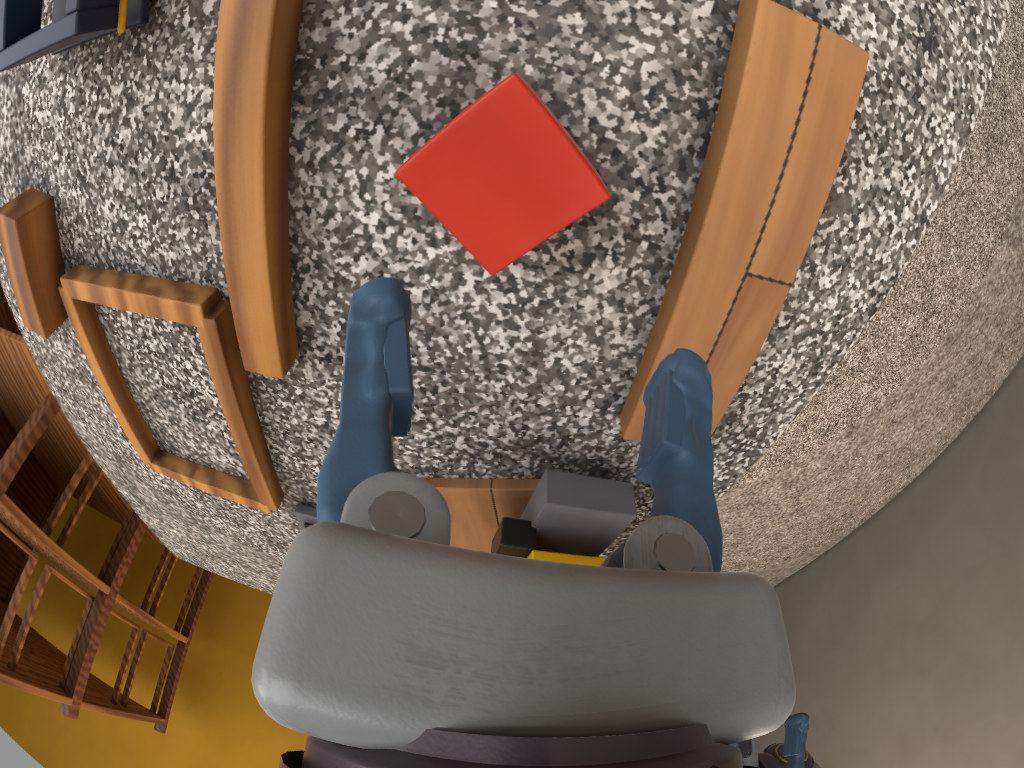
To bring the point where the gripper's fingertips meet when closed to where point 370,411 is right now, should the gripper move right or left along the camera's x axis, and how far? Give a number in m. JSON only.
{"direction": "left", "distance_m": 0.035}

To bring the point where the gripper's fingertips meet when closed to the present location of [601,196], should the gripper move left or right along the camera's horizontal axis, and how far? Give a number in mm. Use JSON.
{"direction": "right", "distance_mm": 30}

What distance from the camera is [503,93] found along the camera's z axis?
5.31 inches

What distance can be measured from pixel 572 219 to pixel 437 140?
0.07 metres

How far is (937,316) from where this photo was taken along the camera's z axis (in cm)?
101.4

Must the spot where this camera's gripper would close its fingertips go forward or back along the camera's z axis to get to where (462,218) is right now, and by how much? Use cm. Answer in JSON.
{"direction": "forward", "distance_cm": 5.0}

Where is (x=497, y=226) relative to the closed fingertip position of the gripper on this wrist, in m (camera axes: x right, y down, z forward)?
(-0.014, -0.055, 0.052)

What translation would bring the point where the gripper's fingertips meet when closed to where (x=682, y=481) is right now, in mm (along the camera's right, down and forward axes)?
(30, 34, -36)

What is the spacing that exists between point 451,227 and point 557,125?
0.06m

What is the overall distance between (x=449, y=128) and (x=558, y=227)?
0.06 metres

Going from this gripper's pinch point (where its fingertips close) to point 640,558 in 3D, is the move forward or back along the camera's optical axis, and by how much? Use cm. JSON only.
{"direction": "back", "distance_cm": 5.4}

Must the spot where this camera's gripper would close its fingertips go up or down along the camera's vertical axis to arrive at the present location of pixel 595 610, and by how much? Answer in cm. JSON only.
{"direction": "down", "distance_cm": 4.0}

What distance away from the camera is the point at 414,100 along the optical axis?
181 mm

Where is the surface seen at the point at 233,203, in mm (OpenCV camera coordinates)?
(-158, -102, 189)

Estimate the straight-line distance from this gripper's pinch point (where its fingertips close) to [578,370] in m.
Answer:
0.18

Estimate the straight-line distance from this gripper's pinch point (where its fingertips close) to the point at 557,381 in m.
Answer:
0.19

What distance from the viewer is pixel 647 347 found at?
0.906ft

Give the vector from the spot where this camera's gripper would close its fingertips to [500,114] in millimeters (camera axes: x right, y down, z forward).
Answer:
(-12, -91, 19)

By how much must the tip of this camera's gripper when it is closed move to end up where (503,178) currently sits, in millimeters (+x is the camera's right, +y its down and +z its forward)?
(-11, -71, 37)

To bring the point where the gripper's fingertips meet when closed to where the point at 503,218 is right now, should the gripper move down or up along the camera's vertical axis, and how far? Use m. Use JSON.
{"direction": "up", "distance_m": 0.058}
